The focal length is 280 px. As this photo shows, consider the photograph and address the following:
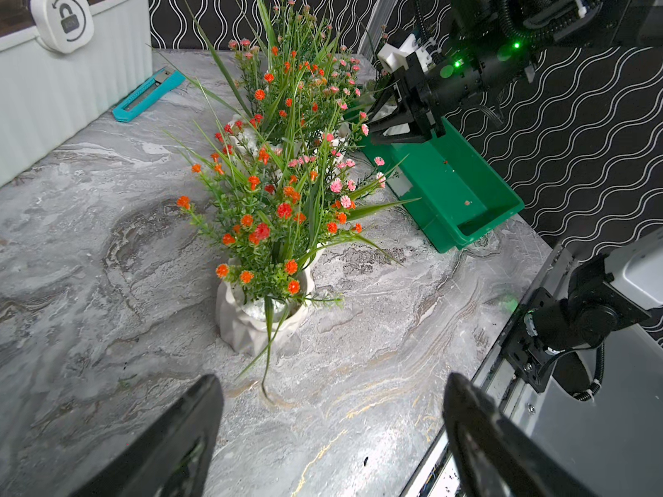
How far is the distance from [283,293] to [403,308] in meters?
0.244

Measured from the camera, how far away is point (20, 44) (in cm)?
23.5

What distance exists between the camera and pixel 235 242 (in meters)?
0.197

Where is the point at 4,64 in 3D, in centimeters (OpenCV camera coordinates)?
(-27.7, -14.6, 23.1)

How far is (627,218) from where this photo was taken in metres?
0.557

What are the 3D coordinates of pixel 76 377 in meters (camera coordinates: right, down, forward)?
(-0.211, 0.100, 0.238)

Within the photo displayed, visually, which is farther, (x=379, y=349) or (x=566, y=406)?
(x=566, y=406)

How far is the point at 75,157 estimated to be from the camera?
1.083ft

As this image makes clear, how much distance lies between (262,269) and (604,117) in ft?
2.329

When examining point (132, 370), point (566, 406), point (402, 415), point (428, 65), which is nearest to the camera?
point (132, 370)

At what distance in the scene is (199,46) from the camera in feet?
1.793

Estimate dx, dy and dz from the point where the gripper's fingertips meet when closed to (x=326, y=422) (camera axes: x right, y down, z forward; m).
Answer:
(-0.006, 0.118, 0.192)

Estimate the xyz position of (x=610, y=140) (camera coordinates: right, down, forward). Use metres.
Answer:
(0.549, -0.199, 0.531)

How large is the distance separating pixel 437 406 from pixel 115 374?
33.8 cm

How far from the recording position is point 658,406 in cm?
48.9

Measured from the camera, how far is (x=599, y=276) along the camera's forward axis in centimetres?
35.8

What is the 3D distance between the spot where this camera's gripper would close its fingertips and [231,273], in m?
0.124

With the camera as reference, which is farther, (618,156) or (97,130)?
(618,156)

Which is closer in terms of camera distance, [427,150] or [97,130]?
[97,130]

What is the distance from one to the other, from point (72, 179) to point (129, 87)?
0.164 metres

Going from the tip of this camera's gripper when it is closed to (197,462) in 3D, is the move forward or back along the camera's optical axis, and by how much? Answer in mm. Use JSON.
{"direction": "back", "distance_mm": 18}

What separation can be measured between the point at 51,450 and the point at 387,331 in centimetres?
32.2

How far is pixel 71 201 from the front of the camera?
30.4cm

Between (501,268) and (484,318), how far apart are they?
13.3 centimetres

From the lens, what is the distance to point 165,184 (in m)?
0.355

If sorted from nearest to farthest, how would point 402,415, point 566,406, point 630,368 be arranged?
1. point 402,415
2. point 566,406
3. point 630,368

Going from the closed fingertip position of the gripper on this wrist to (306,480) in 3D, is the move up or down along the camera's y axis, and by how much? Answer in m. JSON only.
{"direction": "down", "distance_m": 0.150}
